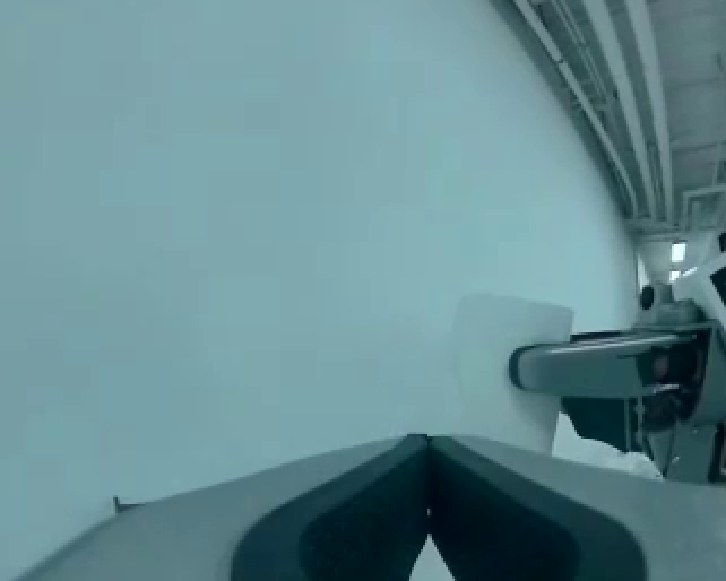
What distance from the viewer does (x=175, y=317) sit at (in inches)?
13.42

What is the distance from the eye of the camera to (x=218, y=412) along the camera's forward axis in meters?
0.36

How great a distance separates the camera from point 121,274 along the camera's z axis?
309 millimetres

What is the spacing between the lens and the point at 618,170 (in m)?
1.99

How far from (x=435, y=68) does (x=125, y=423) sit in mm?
856

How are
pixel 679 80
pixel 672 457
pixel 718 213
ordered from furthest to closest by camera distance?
1. pixel 718 213
2. pixel 679 80
3. pixel 672 457

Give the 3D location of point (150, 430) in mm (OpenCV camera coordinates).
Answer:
(-212, 137, 309)

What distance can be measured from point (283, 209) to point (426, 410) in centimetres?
41.1

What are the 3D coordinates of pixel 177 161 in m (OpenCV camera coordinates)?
(-0.206, -0.137, 0.349)

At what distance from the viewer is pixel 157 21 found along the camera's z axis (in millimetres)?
321

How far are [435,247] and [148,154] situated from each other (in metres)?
0.49

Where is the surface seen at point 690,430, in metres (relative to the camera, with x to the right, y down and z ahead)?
(0.199, 0.093, 0.146)

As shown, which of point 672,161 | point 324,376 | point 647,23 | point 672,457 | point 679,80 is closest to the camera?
point 672,457

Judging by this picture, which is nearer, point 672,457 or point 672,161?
point 672,457

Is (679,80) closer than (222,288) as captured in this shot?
No

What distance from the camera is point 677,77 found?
4.518ft

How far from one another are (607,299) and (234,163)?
7.449 feet

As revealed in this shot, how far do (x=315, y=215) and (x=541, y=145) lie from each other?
3.773 feet

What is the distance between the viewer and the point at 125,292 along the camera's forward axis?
12.24 inches

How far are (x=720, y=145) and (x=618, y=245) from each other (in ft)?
4.33

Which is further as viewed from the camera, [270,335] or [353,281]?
[353,281]

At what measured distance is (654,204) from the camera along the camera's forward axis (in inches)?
97.82

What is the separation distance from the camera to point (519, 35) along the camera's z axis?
1155 millimetres
